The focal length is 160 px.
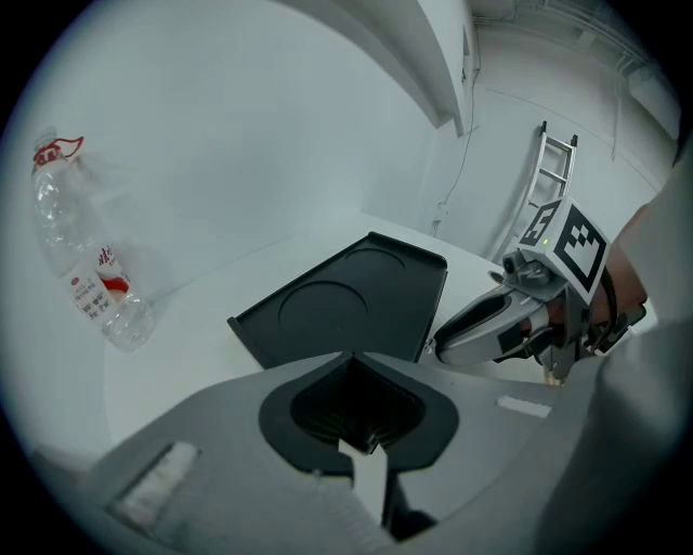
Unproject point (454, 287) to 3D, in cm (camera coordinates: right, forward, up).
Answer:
(21.5, 29.8, -2.4)

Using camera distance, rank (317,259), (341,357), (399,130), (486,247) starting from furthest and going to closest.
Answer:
(486,247), (399,130), (317,259), (341,357)

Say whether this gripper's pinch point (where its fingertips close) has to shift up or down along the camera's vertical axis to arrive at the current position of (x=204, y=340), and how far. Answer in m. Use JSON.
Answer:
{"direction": "down", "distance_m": 0.034}

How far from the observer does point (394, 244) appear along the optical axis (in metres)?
0.253

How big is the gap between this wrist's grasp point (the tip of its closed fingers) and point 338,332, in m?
0.027

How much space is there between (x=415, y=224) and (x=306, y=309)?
1468mm

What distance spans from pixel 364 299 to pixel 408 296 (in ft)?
0.165

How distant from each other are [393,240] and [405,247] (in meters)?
0.023

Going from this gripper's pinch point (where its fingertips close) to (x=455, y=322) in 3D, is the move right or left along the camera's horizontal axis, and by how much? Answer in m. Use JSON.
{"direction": "right", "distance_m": 0.111}

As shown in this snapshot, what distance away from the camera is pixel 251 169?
0.254 meters

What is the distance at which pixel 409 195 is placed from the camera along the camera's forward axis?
0.982m

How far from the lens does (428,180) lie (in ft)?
3.731

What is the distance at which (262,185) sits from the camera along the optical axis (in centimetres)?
29.0

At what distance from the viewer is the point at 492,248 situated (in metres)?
1.620

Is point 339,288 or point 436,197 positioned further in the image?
point 436,197

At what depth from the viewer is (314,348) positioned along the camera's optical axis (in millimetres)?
116

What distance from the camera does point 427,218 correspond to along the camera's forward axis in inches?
61.01

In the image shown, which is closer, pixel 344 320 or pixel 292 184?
pixel 344 320

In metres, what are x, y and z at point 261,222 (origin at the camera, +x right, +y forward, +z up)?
(-0.193, 0.329, 0.119)

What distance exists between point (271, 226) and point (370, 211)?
1.538 ft

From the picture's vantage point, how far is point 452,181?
1.402 metres

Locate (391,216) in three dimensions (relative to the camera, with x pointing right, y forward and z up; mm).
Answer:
(248, 891, 345)

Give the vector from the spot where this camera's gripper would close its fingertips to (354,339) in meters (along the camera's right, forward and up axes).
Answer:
(-0.003, 0.016, 0.002)

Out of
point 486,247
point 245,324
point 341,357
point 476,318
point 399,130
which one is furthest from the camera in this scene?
point 486,247

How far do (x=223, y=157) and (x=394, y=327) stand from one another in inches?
14.29

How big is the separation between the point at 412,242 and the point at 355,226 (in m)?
0.179
